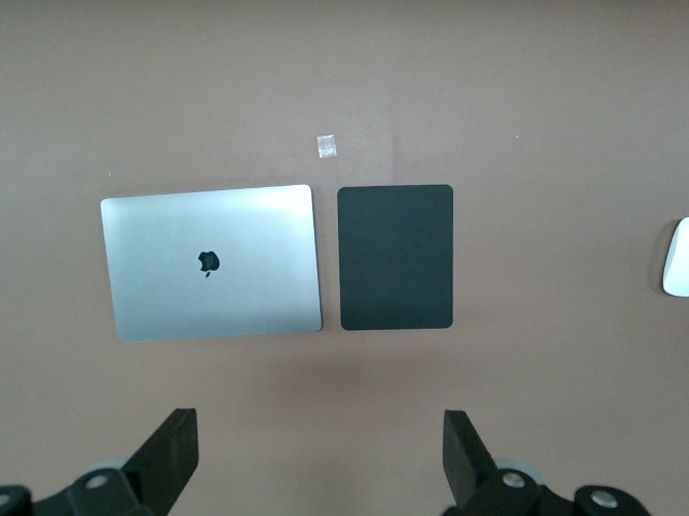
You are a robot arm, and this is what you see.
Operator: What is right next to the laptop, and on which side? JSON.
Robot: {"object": "dark rounded rectangular pad", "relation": "right of", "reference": "laptop"}
Operator: How far off is pixel <481, 159> from whoever took this picture? I need it in inches. Answer in a sentence.
Robot: Pixel <481, 159> sits 22.8 inches from the camera.
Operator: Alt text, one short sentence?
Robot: Closed silver laptop beside a dark pad on a plain surface, seen from above.
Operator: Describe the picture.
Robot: A closed silver laptop and a dark rounded rectangular pad lie on a plain beige-grey surface, with a small pale scrap above them, a white rounded object at the right edge and two black gripper fingers at the bottom.
